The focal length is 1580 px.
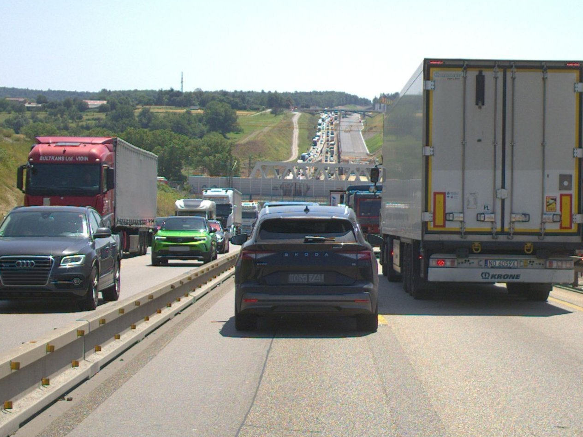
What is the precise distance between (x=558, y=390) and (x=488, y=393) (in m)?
0.76

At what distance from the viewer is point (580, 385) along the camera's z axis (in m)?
13.9

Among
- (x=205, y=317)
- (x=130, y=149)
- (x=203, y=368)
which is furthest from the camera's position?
(x=130, y=149)

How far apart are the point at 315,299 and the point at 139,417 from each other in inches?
291

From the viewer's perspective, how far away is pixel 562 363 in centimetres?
1600

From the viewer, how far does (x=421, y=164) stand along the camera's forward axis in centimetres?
2938

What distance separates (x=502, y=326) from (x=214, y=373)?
724 cm

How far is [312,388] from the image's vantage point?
13.4m

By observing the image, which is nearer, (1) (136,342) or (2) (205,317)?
(1) (136,342)

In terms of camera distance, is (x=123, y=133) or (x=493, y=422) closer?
(x=493, y=422)

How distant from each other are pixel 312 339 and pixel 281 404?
651 centimetres

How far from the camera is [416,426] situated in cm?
1121

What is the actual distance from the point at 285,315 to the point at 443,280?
28.0ft

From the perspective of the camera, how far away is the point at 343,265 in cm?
1887

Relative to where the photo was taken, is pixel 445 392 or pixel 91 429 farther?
pixel 445 392

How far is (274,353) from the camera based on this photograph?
1675 cm

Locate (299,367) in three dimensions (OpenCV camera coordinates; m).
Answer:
(0.08, 1.43, 15.28)

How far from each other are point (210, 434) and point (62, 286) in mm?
14220

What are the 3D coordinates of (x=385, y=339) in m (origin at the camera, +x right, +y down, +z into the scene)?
(1.12, 1.43, 18.73)

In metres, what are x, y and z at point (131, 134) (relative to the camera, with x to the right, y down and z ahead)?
(-5.23, -2.73, 51.77)

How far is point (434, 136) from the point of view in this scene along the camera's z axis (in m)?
25.7

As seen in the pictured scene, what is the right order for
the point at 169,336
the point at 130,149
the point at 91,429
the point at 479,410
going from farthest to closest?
the point at 130,149, the point at 169,336, the point at 479,410, the point at 91,429

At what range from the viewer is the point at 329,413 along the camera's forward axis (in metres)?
11.9
